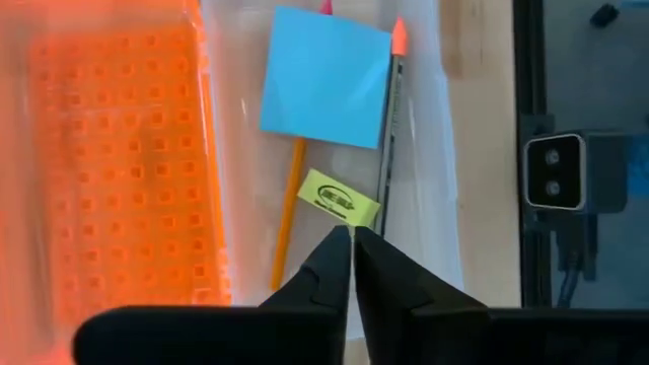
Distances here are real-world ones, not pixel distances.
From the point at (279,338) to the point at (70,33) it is 11 in.
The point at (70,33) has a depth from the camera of 8 in.
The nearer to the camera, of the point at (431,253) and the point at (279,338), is the point at (279,338).
